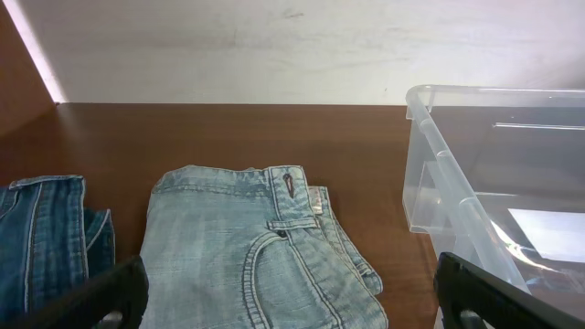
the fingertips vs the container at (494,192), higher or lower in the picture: lower
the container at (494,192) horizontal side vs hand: right
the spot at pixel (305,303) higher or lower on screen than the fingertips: lower
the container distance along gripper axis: 9.6 inches
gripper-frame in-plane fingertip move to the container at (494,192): 9.9 inches right, then 4.7 inches down
